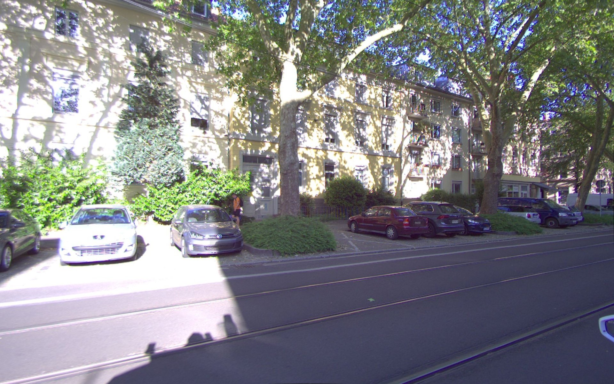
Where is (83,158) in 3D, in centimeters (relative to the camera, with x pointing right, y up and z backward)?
(-1233, 187, -1720)

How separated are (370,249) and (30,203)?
14.3m

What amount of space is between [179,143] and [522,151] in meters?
43.6

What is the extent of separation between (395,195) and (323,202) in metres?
8.27

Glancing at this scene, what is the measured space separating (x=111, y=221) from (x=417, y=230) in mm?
11243

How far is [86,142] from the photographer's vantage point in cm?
1726

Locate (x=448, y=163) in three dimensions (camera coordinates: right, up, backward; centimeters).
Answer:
(1498, 322, -3380)

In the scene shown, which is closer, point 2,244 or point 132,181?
point 2,244

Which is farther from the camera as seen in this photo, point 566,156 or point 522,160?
point 566,156

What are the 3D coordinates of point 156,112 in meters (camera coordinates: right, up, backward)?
(-7.71, 3.98, -15.90)

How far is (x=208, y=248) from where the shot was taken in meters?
8.86

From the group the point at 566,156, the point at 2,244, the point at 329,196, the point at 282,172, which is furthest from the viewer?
the point at 566,156

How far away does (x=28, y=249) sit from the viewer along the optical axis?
9.33 metres

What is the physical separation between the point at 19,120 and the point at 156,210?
26.9 ft

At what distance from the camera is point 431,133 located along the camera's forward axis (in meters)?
32.7

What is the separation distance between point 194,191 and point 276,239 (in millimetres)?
8631

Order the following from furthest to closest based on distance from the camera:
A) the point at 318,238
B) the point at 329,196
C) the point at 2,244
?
the point at 329,196 → the point at 318,238 → the point at 2,244

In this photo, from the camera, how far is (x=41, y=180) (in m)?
13.2

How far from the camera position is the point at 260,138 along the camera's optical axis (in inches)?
855

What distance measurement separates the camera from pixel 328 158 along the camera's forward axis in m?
25.6

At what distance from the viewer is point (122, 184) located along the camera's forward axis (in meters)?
18.1

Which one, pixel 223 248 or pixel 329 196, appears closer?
pixel 223 248

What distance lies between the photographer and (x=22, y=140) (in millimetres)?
15906
